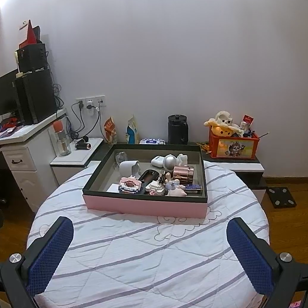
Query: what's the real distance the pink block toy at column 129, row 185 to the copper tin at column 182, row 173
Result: 5.3 inches
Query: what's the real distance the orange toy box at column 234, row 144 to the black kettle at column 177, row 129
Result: 15.3 inches
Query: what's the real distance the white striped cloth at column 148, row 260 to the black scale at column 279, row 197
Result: 59.3 inches
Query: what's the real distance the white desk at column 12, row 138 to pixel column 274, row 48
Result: 74.5 inches
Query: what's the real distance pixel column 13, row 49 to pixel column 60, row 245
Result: 72.1 inches
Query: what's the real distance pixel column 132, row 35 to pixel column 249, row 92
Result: 35.7 inches
